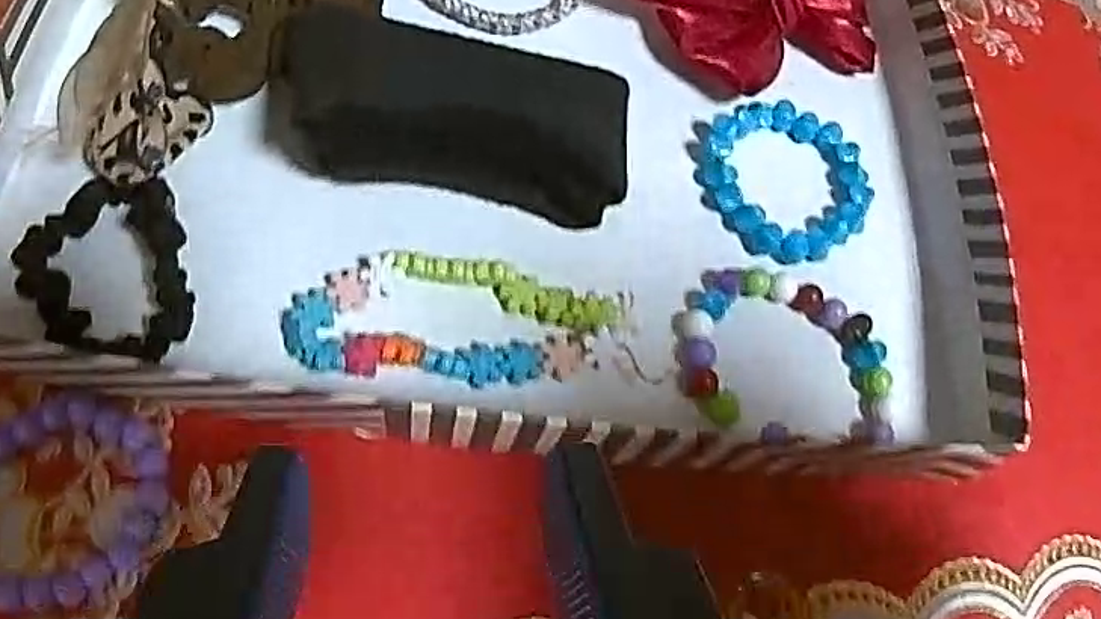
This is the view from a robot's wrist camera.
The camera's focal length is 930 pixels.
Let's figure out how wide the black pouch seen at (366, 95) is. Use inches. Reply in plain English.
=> Width-wise, the black pouch seen at (366, 95) comes in at 1.9 inches.
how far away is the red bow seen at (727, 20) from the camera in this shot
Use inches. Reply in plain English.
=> In camera coordinates, the red bow seen at (727, 20) has a depth of 12.5 inches.
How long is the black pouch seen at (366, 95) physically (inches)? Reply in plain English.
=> A ruler laid along the black pouch seen at (366, 95) would read about 4.4 inches.
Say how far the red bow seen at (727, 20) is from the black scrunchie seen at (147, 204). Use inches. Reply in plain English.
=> The distance of the red bow seen at (727, 20) from the black scrunchie seen at (147, 204) is about 8.2 inches.
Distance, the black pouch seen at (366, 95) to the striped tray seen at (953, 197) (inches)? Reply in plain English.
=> The black pouch seen at (366, 95) and the striped tray seen at (953, 197) are 7.9 inches apart.
